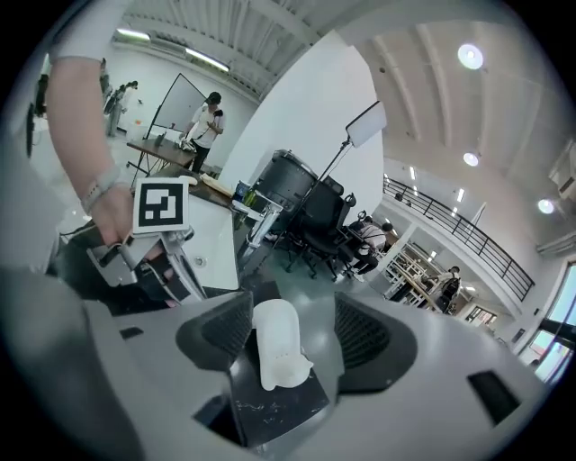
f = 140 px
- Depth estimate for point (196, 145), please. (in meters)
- Maybe 1.761 meters.
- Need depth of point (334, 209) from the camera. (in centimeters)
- Around 181.7 centimeters.
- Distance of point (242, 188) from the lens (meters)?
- Approximately 0.776 meters.
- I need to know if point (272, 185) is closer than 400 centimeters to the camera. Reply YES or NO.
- YES
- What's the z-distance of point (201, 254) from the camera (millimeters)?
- Roughly 481 millimeters from the viewpoint.
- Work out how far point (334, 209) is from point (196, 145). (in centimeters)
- Roughly 238.9 centimeters.
